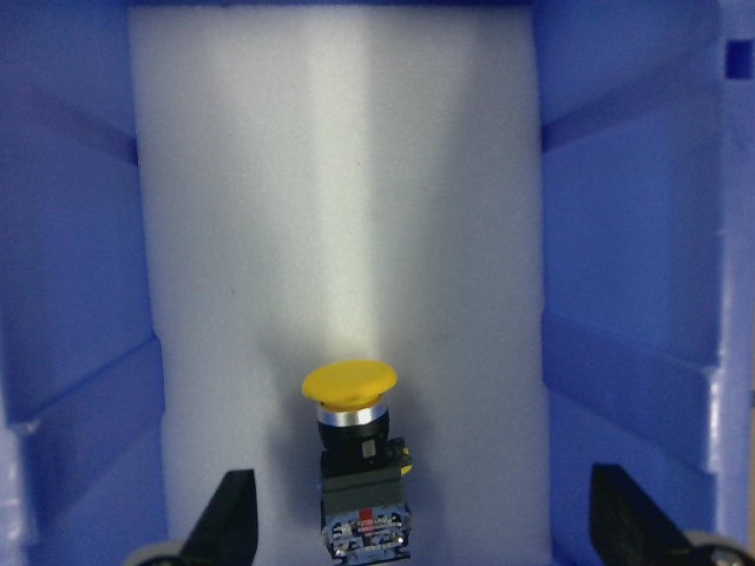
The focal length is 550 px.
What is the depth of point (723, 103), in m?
0.142
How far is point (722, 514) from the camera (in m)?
0.154
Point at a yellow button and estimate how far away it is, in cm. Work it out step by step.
Position in the image: (347, 386)
Endpoints: (302, 390), (397, 380)
Size in the image = √((397 − 302)² + (390 − 380)²) = 96 px
Real size ≈ 3.8 cm
Distance = focal length × real size / size in the image = 550 × 3.8 / 96 = 21.8 cm
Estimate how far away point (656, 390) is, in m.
0.173
